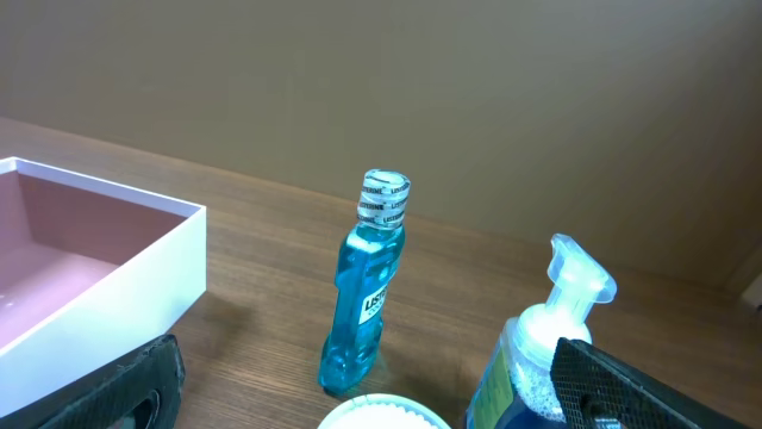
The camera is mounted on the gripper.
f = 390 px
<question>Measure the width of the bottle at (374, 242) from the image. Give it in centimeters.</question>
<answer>3.8 centimetres</answer>
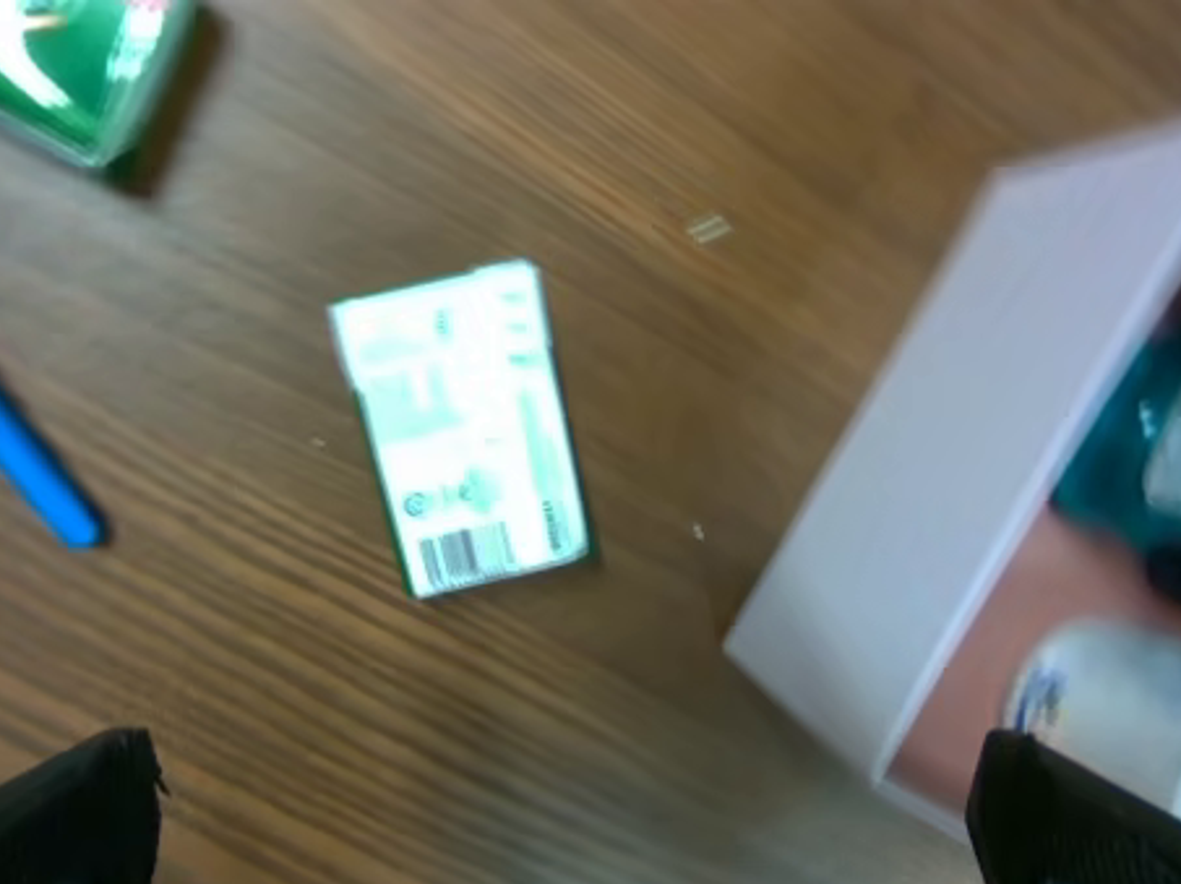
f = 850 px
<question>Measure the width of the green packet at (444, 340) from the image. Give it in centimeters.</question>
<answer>5.3 centimetres</answer>
